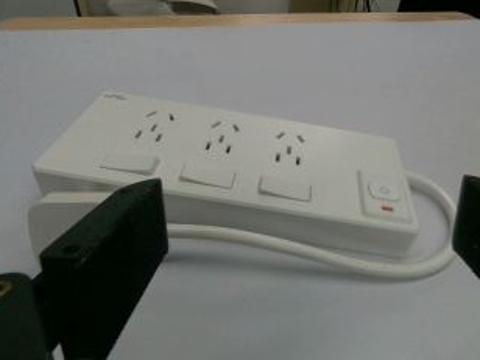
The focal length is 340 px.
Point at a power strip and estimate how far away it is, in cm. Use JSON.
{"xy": [293, 181], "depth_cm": 19.8}
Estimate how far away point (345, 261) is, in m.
0.18
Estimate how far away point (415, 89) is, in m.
0.36
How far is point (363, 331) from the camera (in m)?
0.16
